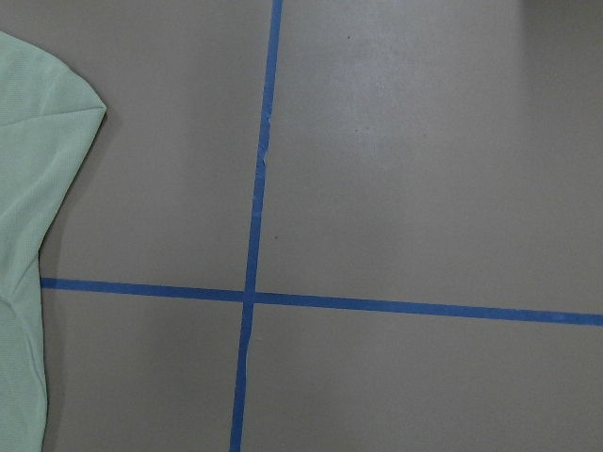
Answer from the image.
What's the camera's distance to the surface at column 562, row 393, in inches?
Somewhere near 15.0 inches.
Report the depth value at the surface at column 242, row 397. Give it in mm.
391 millimetres from the camera.
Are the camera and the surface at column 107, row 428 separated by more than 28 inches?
No
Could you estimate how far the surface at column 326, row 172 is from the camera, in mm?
It's roughly 418 millimetres from the lens.
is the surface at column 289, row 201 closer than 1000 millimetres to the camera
Yes
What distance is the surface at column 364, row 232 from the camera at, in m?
Roughly 0.409 metres from the viewpoint.
